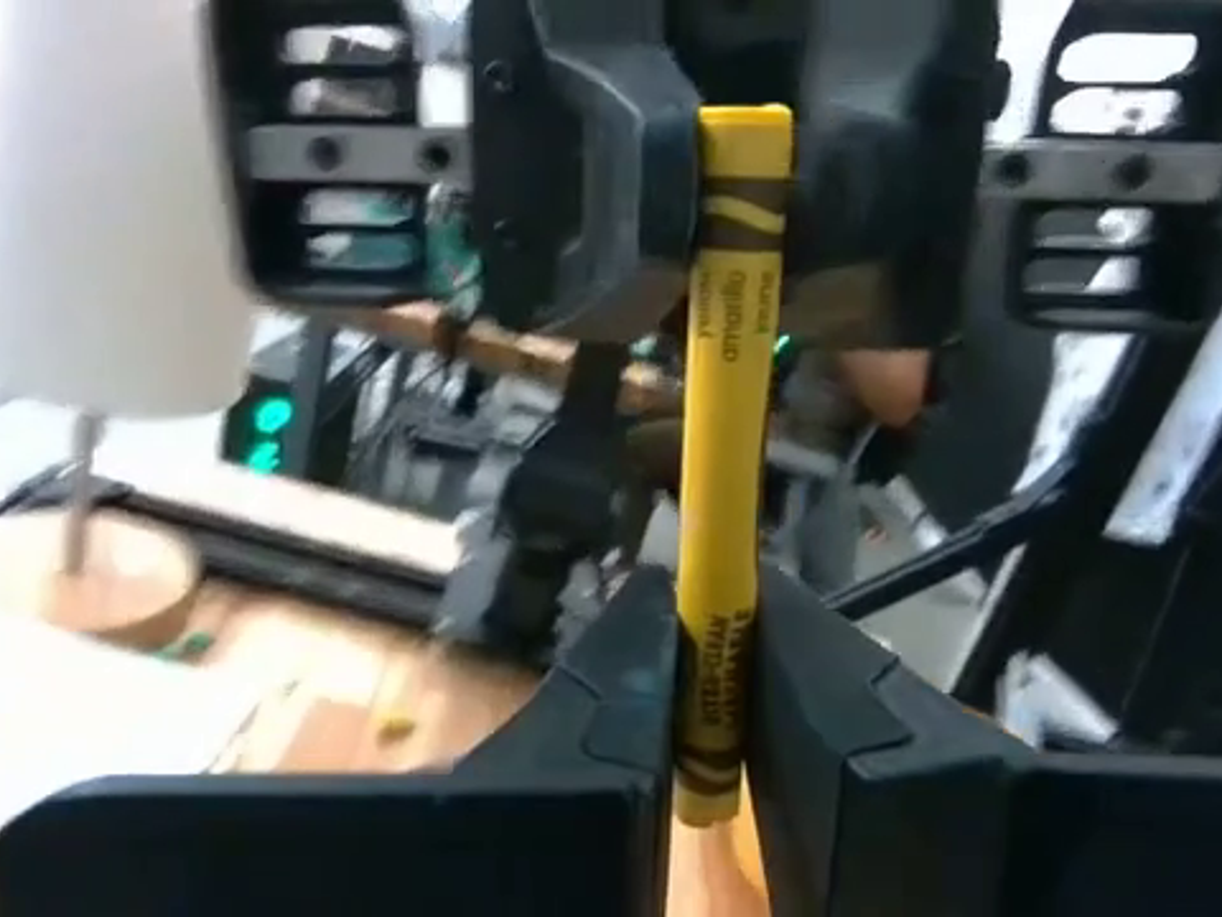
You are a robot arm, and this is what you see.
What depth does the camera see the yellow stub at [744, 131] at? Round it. about 3in
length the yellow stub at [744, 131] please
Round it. about 3in
